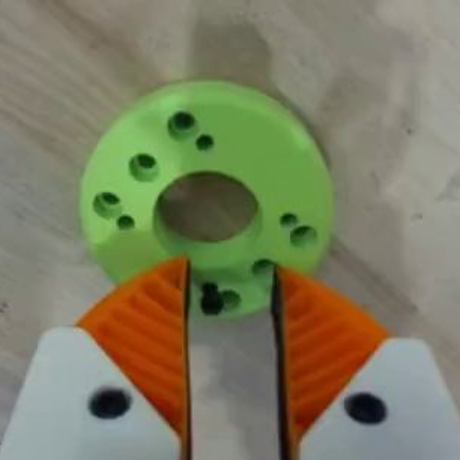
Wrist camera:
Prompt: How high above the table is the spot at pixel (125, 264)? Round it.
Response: 2 cm

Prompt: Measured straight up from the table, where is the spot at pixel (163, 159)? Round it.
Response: 2 cm

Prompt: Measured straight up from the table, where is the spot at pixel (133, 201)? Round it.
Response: 2 cm

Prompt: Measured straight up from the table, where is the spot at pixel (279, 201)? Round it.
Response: 2 cm

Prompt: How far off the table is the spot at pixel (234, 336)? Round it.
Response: 0 cm

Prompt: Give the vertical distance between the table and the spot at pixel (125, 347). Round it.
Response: 10 cm

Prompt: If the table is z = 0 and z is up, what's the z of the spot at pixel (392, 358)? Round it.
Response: 11 cm

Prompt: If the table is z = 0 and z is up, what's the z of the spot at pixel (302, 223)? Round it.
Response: 2 cm

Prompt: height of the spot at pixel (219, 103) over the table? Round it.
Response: 2 cm

